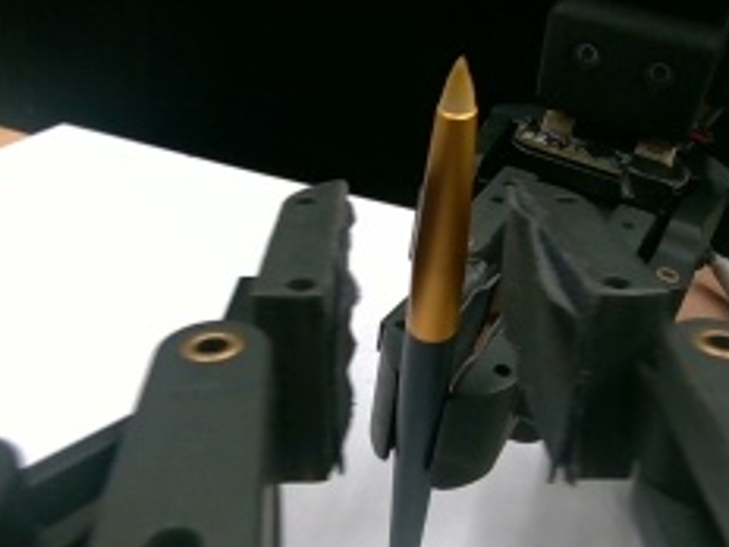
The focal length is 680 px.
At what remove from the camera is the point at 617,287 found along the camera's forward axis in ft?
0.262

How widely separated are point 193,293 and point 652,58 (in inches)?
11.62

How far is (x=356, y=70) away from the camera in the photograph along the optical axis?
0.995 metres

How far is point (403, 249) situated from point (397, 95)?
561mm

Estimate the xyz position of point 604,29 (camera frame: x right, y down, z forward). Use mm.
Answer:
(62, -63, 173)

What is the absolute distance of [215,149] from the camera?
1.159m

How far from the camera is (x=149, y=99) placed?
117.6cm

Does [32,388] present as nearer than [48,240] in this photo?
Yes

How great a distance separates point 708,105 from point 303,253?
142 millimetres

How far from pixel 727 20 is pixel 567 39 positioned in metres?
0.038

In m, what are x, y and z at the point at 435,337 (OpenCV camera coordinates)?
(0.010, 0.009, 0.099)

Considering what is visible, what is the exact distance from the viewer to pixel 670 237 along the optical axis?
16.3cm

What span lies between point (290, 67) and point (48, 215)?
2.125 ft

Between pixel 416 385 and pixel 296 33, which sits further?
pixel 296 33

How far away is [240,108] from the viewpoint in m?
1.103

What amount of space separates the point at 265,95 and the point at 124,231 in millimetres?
671

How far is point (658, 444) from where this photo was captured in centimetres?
7.6

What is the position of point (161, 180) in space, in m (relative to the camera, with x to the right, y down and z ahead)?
(-0.156, -0.072, 0.531)

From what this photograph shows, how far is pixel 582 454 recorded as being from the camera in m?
0.085

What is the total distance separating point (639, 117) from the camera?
181 mm

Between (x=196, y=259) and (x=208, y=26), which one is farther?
(x=208, y=26)

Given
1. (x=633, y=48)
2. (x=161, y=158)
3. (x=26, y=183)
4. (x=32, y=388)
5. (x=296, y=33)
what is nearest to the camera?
(x=633, y=48)

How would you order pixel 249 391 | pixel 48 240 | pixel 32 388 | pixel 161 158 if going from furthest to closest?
pixel 161 158, pixel 48 240, pixel 32 388, pixel 249 391
